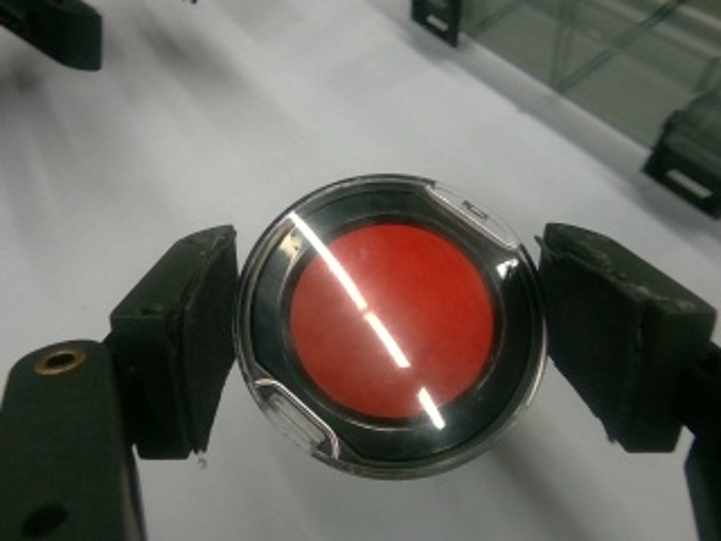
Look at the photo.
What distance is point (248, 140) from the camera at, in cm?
About 21.0 centimeters from the camera.
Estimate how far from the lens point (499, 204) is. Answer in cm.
16.8 centimeters from the camera.
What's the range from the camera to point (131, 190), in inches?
Approximately 8.3 inches.
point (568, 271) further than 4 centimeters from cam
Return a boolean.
True
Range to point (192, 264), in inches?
Maybe 3.1 inches.
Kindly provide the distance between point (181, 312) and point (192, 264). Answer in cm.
Close to 1.3 centimeters.
